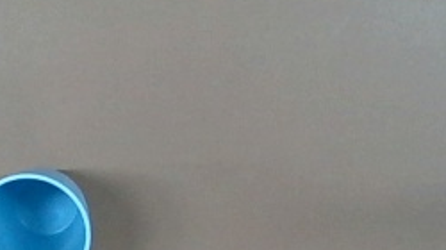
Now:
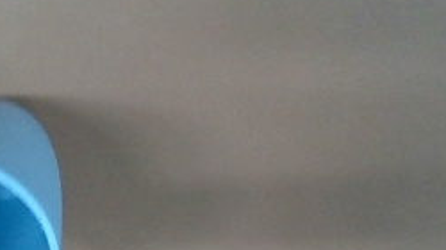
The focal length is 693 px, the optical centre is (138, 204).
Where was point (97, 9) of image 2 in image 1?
[111, 118]
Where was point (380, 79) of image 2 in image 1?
[279, 154]
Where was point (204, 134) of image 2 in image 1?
[176, 191]
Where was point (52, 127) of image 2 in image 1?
[85, 188]
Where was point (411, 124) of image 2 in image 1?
[301, 180]
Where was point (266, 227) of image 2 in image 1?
out of view
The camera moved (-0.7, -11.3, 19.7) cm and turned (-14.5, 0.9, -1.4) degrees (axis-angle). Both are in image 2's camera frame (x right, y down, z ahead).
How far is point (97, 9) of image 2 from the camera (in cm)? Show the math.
Match in image 1: (111, 118)
Lens distortion: small
Corrected for the turn = (111, 118) rotated by (14.5, -0.9, 1.4) degrees = (102, -71)
Parallax in y = -71 - 9 = -80 px
Pixels from centre = -71 - 204 = -275 px
Depth = (focal length × move down - pixels from centre × move ahead) / parallax = (693 × (-11.3) - (-275) × 19.7) / (-80) = (-7830.9 - (-5417.5)) / (-80) = -2413.4 / (-80) = 30.2 cm
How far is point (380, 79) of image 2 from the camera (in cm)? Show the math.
Match in image 1: (279, 154)
Lens distortion: small
Corrected for the turn = (279, 154) rotated by (14.5, -0.9, 1.4) degrees = (278, -25)
Parallax in y = -25 - 79 = -104 px
Pixels from centre = -25 - 204 = -229 px
Depth = (focal length × move down - pixels from centre × move ahead) / parallax = (693 × (-11.3) - (-229) × 19.7) / (-104) = (-7830.9 - (-4511.3)) / (-104) = -3319.6 / (-104) = 31.9 cm
